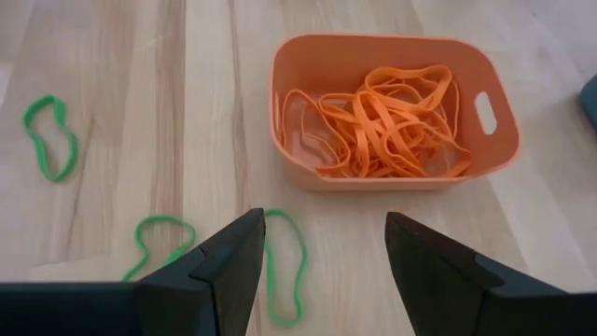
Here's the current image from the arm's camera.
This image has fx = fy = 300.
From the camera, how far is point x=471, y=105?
221 mm
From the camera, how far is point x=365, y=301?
193 mm
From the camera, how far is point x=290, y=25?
293 mm
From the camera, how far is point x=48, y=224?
199 mm
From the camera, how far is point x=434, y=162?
228 mm
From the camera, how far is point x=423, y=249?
80 mm
